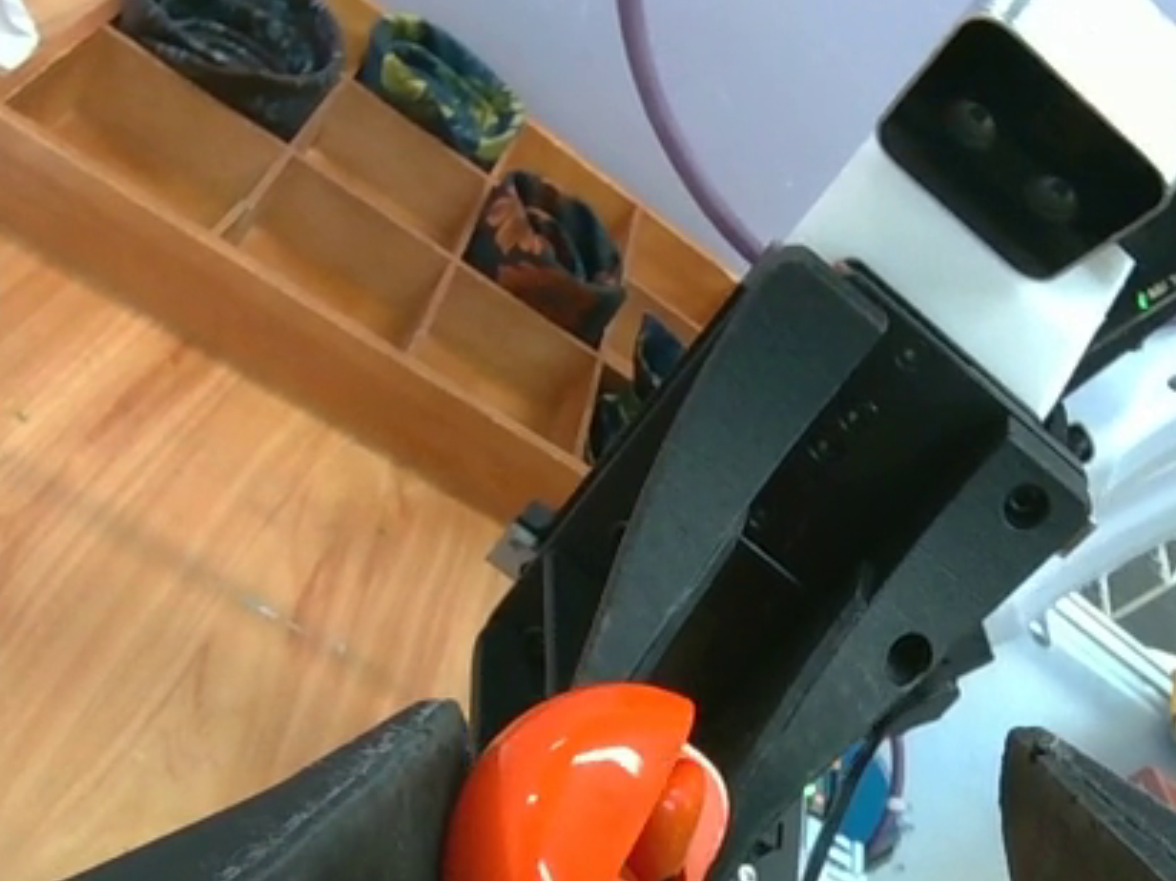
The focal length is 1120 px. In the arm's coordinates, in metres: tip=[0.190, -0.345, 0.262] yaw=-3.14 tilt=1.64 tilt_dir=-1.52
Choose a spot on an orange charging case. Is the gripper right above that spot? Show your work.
Orange charging case: at (588, 825)
Going straight down, the gripper lands at: (685, 763)
Offset right in the image ≈ -0.017 m
Offset up in the image ≈ -0.020 m
Image right, in the arm's axes = (cos(yaw), sin(yaw)) = (cos(-3.14), sin(-3.14)) = (-1.000, -0.002)
Image up, in the arm's axes = (-sin(yaw), cos(yaw)) = (0.002, -1.000)
Move = offset right · image right + offset up · image up = -0.017 · (-1.000, -0.002) + (-0.020) · (0.002, -1.000) = (0.017, 0.020) m
New position = tip + move = (0.190, -0.345) + (0.017, 0.020) = (0.207, -0.325) m
Length of the move = √(0.017² + 0.020²) = 0.026 m
Lined up (within 0.02 m)? 0.026 ≥ 0.02, so no
